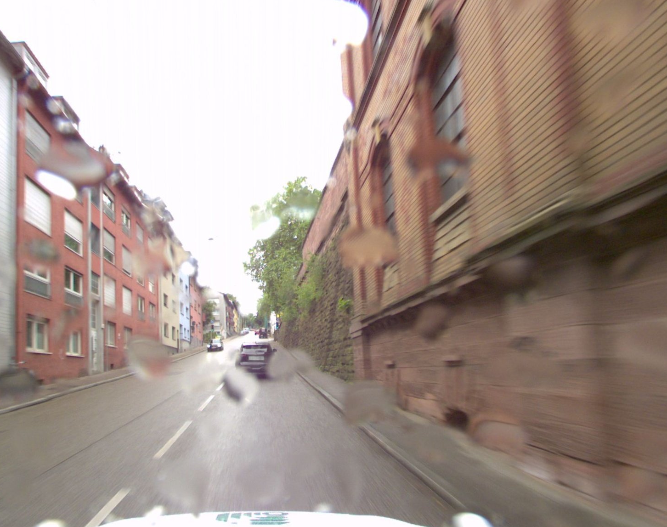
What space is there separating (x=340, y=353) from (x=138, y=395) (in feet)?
26.7

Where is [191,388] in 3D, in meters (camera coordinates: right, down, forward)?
(-5.03, 4.30, 14.66)

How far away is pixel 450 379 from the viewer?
7.22 metres

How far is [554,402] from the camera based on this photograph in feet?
15.2

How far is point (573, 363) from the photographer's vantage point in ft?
14.5

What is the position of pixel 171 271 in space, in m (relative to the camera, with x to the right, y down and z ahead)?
(-16.50, 0.61, 43.22)

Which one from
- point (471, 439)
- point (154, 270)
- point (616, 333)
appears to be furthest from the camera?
point (154, 270)

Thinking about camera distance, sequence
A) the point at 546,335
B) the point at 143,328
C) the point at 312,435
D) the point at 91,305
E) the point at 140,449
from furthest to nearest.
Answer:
the point at 143,328
the point at 91,305
the point at 312,435
the point at 140,449
the point at 546,335

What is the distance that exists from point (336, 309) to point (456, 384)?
46.4 ft

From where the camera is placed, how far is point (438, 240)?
8.38 m

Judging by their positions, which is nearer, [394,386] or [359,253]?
[394,386]

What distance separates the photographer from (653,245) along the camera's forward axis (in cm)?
404

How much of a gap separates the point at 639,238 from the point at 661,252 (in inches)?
8.4

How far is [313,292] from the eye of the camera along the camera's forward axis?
26660mm

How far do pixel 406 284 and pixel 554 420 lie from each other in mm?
4969

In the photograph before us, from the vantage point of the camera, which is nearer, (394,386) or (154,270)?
(394,386)

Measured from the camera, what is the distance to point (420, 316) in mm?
8611

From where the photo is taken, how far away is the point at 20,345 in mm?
14303

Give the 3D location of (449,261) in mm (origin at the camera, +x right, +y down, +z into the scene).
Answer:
(1747, 25, 7677)

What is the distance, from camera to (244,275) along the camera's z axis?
222 feet

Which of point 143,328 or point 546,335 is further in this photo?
point 143,328

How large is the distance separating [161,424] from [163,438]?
1288 mm

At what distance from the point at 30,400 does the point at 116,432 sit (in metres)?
7.72
